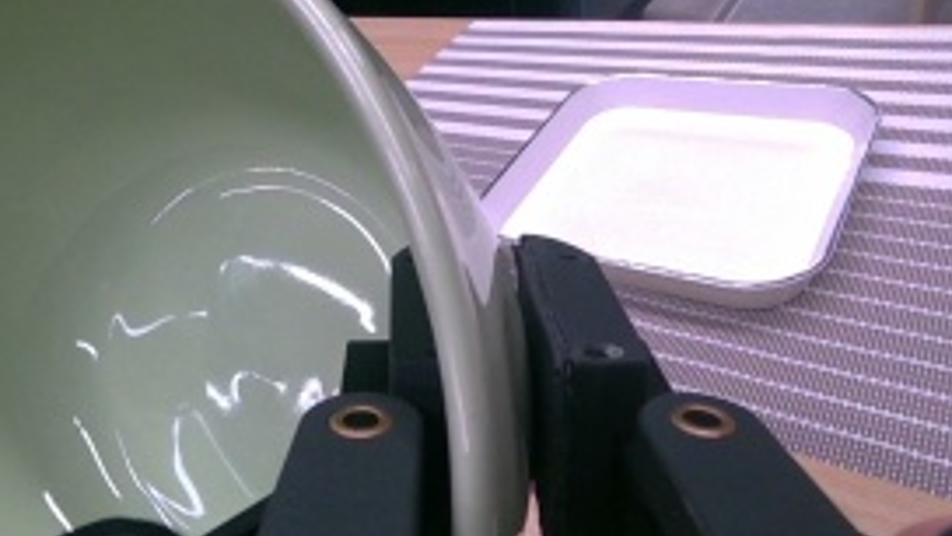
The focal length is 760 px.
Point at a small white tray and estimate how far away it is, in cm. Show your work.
Location: (687, 176)
Edge pixels: (541, 132), (842, 213)
Size in the image = sqrt((842 - 541)^2 + (213 - 132)^2) = 312 px
Actual size ≈ 14.8 cm
Depth = focal length * actual size / size in the image = 760 * 14.8 / 312 = 36.1 cm
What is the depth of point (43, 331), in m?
0.172
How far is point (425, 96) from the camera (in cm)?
50.1
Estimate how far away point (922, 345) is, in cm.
26.0
